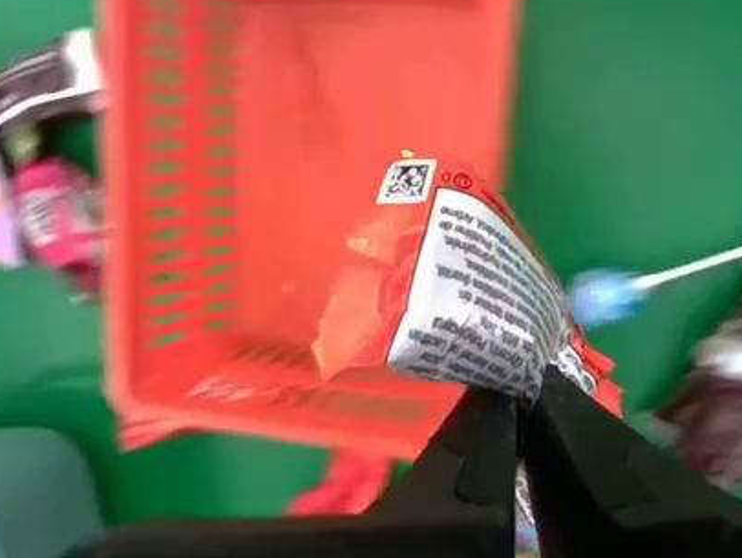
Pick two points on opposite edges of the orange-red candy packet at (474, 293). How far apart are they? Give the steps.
Physical size ~ 3.2 cm
Endpoints: (464, 383), (487, 190)
Size in pixels = sqrt((487 - 464)**2 + (383 - 190)**2) = 194 px
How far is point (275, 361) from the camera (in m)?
0.216
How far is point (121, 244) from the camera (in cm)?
17.6
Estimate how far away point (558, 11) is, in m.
0.197
